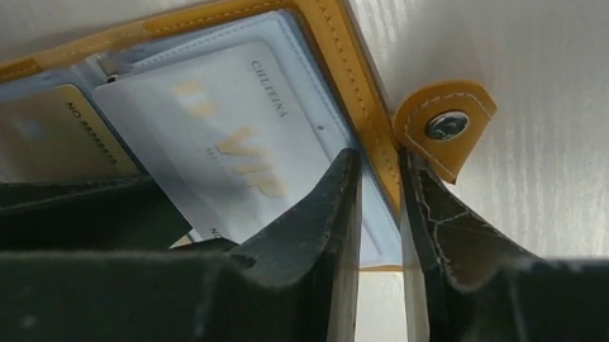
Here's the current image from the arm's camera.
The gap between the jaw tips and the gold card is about 110 mm.
